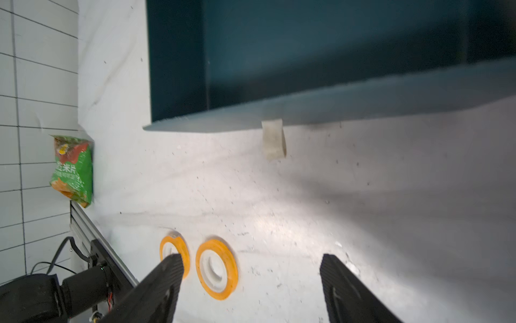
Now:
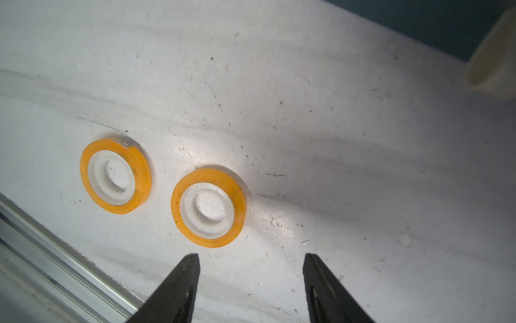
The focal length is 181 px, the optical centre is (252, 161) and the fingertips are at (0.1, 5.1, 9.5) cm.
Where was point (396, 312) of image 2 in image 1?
out of view
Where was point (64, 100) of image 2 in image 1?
[153, 220]
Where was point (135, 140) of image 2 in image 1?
[179, 232]
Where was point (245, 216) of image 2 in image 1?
[237, 270]
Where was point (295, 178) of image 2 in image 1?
[253, 233]
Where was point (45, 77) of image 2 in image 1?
[147, 211]
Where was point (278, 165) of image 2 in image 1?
[242, 226]
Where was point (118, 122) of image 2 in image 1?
[171, 224]
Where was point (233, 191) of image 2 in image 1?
[222, 252]
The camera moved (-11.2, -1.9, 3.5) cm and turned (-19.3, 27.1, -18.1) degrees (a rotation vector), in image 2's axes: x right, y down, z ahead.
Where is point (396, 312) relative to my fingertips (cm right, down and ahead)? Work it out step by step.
Match in image 1: out of view, so can't triangulate
Estimated depth ≈ 12.6 cm
Right of the camera ≈ 10.1 cm
Down from the camera ≈ 9.9 cm
Offset = (right, down, depth) − fingertips = (10.1, 9.9, 12.6) − (0.1, 5.1, 9.5) = (10.0, 4.8, 3.1) cm
If I closed now, would that point be between the fingertips? no
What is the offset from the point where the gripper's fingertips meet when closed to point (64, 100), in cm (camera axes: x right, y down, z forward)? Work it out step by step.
Match in image 1: (153, 220)
Lens distortion: small
Corrected for the turn = (153, 220) rotated by (19.3, -27.1, 18.1) degrees = (-19, 102)
Shift in x = -19 − 64 = -83 px
Pixels from centre = -19 − 252 = -271 px
Depth = (focal length × move right − pixels from centre × move ahead) ÷ shift = (181 × (-11.2) − (-271) × 3.5) ÷ (-83) = (-2027.2 − (-948.5)) ÷ (-83) = -1078.7 ÷ (-83) = 13.0 cm
Right of the camera ≈ -13.5 cm
Down from the camera ≈ -4.1 cm
Offset = (right, down, depth) − fingertips = (-13.5, -4.1, 13.0) − (0.1, 5.1, 9.5) = (-13.6, -9.2, 3.5) cm
If I closed now, would that point be between the fingertips? no
